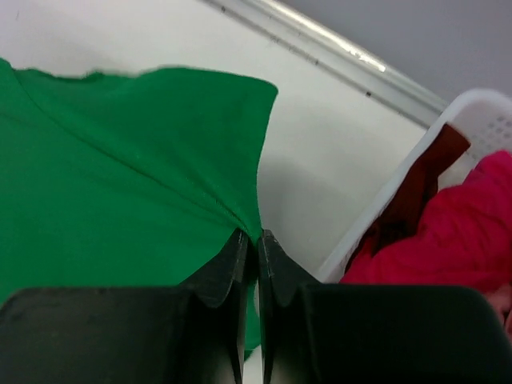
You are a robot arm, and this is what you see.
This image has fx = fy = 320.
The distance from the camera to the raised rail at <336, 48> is 48.3 cm.
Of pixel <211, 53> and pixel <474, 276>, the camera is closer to pixel <474, 276>.
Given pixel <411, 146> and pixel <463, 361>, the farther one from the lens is pixel <411, 146>.
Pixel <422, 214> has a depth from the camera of 36.1 cm.
